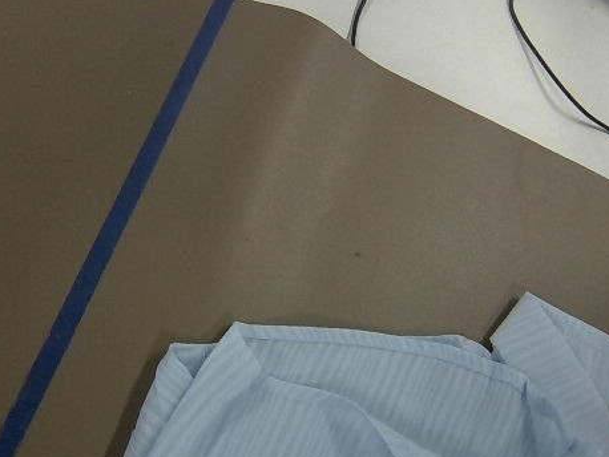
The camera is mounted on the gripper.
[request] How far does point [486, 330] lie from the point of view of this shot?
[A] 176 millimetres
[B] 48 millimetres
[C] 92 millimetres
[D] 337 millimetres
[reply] D
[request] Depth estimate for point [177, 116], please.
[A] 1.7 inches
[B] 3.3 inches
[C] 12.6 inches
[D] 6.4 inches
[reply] C
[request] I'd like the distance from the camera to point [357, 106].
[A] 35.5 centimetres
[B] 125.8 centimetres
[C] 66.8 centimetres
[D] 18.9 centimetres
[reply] A
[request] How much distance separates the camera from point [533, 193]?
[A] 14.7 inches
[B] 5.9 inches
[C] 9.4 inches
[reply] A
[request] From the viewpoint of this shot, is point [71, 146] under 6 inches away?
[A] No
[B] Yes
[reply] A
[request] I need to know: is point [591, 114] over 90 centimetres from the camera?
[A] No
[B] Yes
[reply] A
